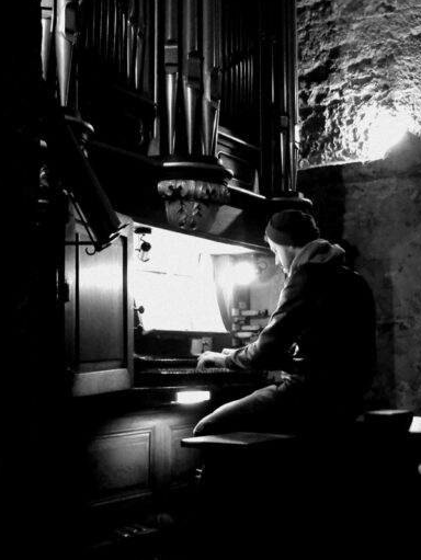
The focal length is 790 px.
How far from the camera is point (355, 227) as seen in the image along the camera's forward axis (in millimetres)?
8023

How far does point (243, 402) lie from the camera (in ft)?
16.6

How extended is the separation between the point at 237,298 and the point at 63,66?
3.63 metres

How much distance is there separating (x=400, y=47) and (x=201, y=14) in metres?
2.87

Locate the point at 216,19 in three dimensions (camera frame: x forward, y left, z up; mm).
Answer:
(6453, -50, 2141)

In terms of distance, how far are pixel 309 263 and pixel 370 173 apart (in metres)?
3.35

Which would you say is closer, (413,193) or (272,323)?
(272,323)

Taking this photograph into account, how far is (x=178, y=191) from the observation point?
5.95 meters

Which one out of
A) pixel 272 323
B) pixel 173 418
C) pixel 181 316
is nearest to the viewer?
pixel 272 323

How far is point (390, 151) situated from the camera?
8.00 m

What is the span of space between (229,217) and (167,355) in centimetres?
134

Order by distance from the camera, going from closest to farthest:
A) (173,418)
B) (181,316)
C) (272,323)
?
(272,323) → (173,418) → (181,316)

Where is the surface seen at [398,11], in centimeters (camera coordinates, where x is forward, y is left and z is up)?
(825, -196, 281)

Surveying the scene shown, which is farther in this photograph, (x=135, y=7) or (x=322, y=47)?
(x=322, y=47)

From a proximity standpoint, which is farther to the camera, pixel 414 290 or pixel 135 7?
pixel 414 290

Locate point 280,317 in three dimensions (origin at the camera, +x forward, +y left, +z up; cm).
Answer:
(482, -42, -22)

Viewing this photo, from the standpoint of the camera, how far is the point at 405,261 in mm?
7748

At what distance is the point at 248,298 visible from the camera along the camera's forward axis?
7912 millimetres

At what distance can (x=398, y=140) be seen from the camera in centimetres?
807

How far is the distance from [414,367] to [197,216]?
2890 mm

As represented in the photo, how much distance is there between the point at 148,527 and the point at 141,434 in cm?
63

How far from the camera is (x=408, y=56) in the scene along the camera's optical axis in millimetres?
8176

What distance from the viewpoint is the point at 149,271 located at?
722cm
